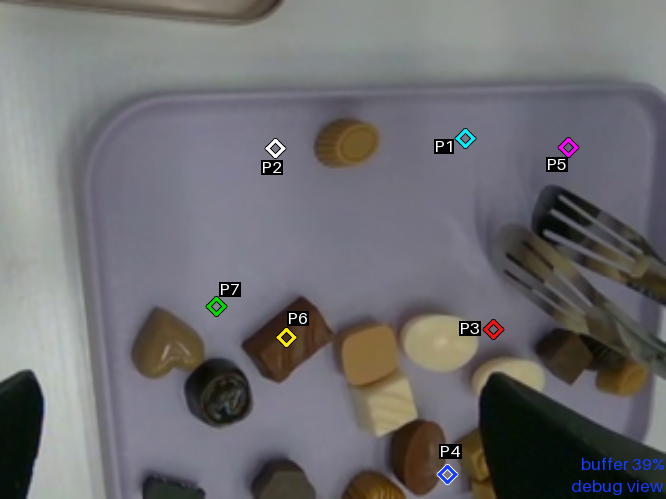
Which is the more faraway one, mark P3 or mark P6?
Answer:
Mark P3
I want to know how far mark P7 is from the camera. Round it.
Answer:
30 centimetres
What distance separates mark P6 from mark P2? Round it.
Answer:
8 centimetres
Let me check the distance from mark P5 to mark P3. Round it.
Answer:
10 centimetres
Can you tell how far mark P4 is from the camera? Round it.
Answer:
37 centimetres
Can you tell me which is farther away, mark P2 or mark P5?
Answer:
Mark P5
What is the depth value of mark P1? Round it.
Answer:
34 centimetres
